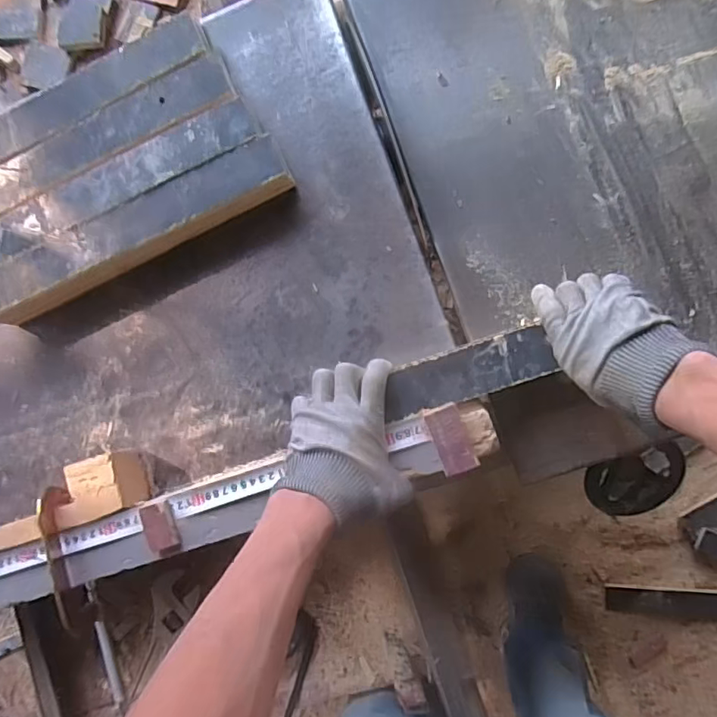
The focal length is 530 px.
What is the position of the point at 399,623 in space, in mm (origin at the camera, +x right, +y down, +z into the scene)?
(47, 305, 615)

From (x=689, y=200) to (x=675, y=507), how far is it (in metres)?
0.933

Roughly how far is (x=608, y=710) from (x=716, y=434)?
116.9 cm

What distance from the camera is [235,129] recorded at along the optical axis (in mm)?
548

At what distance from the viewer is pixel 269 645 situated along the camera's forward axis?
13.09 inches

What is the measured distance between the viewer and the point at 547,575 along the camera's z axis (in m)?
1.236

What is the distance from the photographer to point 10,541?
0.554 meters

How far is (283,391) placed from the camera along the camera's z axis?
0.591m

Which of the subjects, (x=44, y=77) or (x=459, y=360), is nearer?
(x=459, y=360)

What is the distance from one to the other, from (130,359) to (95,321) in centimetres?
6.6

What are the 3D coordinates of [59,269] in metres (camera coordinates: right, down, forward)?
(-0.325, -0.096, 0.577)

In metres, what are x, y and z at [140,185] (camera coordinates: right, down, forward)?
(-0.231, -0.184, 0.563)

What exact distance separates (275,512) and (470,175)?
15.57 inches

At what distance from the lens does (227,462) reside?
59.7cm

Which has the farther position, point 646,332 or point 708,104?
point 708,104

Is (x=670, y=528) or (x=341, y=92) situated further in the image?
(x=670, y=528)

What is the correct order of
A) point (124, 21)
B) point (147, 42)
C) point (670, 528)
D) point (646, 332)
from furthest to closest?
1. point (670, 528)
2. point (124, 21)
3. point (147, 42)
4. point (646, 332)

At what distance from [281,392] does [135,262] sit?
21.5 cm

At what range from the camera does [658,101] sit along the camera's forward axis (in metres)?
0.548

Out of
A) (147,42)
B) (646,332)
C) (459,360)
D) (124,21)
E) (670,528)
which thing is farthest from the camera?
(670,528)

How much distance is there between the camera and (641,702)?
1.212 metres

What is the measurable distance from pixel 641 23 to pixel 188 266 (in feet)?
1.820

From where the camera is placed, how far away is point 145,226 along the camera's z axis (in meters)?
0.563
